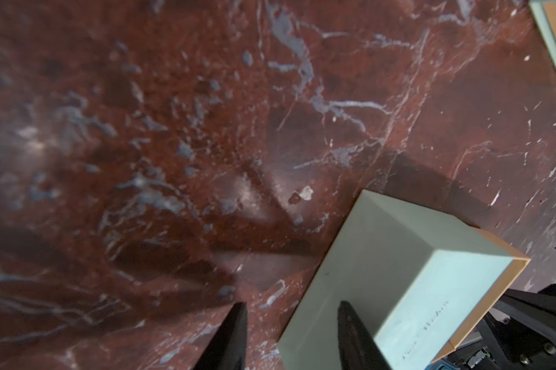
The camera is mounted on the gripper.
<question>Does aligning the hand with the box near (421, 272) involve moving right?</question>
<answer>Yes</answer>
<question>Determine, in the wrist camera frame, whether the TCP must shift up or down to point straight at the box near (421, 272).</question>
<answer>Up, in the camera frame.</answer>
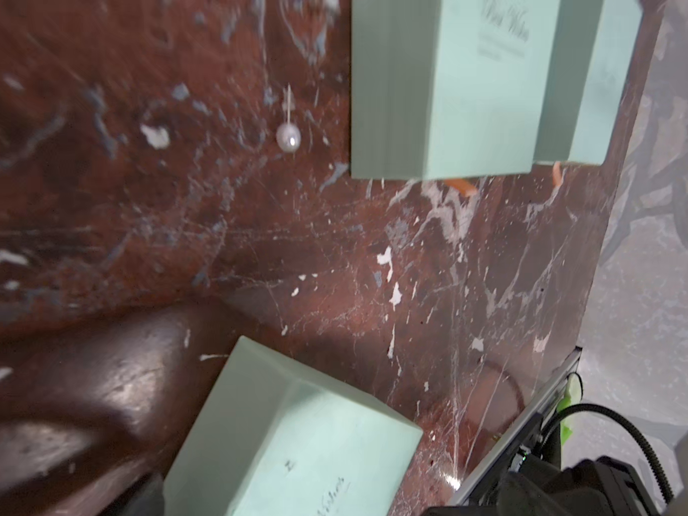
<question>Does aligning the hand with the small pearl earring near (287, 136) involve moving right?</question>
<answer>No</answer>
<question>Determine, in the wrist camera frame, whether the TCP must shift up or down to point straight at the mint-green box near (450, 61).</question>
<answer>Up, in the camera frame.</answer>
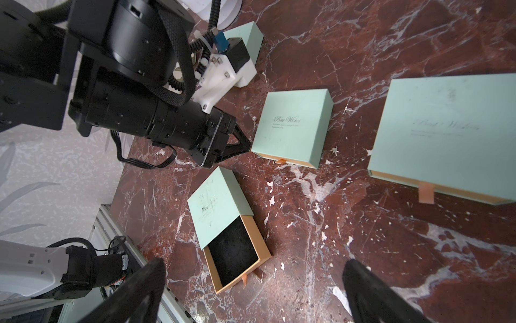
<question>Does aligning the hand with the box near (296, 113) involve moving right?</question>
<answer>Yes</answer>
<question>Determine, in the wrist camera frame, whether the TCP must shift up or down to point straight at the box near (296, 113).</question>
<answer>Up, in the camera frame.</answer>
